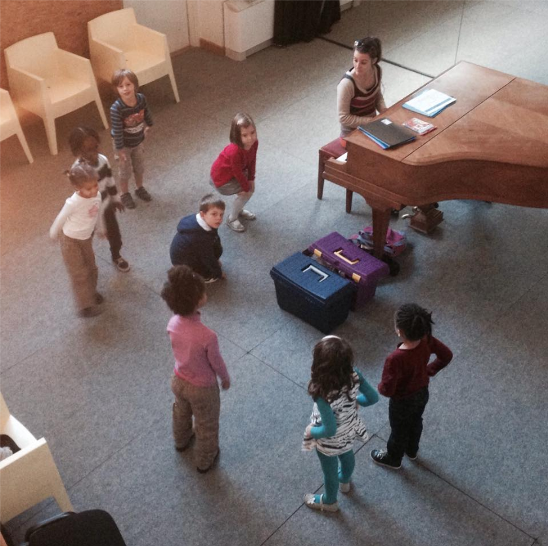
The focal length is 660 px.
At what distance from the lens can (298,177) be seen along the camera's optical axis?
215 inches

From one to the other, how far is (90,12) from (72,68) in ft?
2.17

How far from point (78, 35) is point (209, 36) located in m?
1.65

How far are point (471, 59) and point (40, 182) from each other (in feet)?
13.8

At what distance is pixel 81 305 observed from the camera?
13.8 ft

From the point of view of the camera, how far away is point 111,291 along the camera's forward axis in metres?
4.41

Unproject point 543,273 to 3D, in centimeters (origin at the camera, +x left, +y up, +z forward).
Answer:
(-182, 0, 445)

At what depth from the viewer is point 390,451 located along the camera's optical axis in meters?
3.24

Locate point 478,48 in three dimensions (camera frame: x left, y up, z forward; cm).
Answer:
(-199, 219, 641)

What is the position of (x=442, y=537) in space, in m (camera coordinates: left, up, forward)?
(-0.78, -1.22, 3.04)

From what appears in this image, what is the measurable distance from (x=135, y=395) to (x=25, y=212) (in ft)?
6.99

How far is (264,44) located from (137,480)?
5.47 m

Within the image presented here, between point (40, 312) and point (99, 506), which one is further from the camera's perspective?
point (40, 312)

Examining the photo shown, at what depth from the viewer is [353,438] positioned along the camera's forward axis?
9.28ft

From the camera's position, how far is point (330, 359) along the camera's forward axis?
8.29 feet

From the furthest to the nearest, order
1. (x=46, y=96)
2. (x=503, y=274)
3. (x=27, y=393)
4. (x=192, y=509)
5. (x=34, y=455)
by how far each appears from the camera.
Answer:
(x=46, y=96) > (x=503, y=274) > (x=27, y=393) > (x=192, y=509) > (x=34, y=455)

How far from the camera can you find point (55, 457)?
11.3 feet

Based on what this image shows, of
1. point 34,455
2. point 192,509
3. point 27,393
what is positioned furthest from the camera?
point 27,393

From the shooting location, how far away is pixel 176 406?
3.26m

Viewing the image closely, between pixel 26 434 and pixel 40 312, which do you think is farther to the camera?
pixel 40 312

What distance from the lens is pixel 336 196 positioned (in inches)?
206

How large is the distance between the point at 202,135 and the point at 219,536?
3853mm

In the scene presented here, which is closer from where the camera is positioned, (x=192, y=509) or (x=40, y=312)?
(x=192, y=509)
